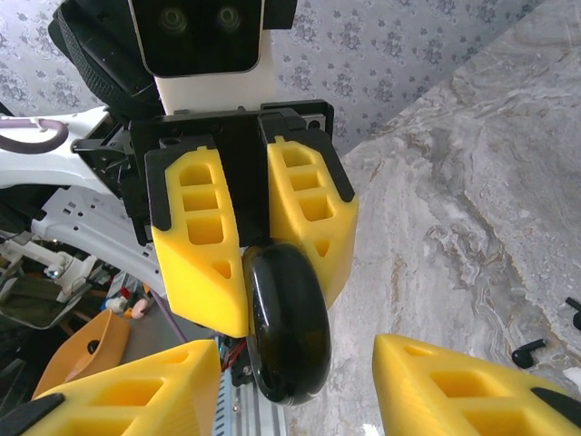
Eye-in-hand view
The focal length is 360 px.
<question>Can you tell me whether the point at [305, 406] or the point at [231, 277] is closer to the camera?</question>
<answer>the point at [231, 277]</answer>
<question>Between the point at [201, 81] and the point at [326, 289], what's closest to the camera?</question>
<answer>the point at [326, 289]</answer>
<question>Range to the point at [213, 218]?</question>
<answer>roughly 111 millimetres</answer>
